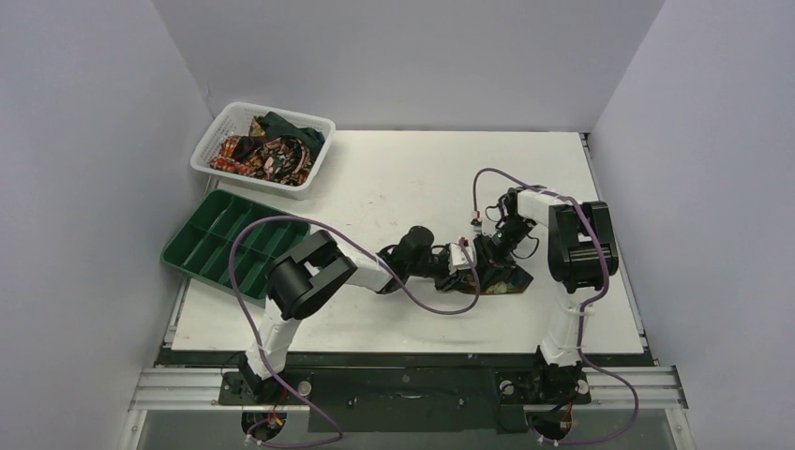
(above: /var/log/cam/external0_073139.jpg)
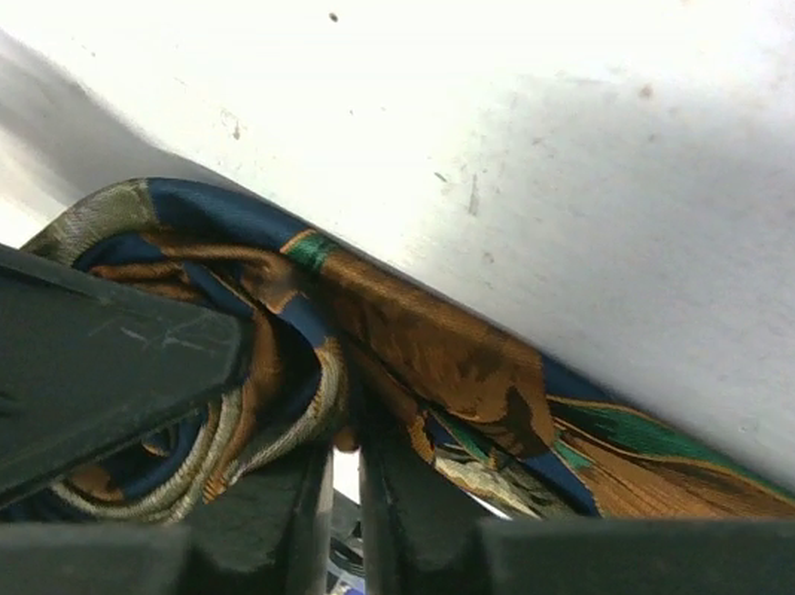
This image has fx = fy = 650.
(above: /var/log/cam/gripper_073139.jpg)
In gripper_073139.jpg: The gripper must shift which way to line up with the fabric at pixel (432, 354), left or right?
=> right
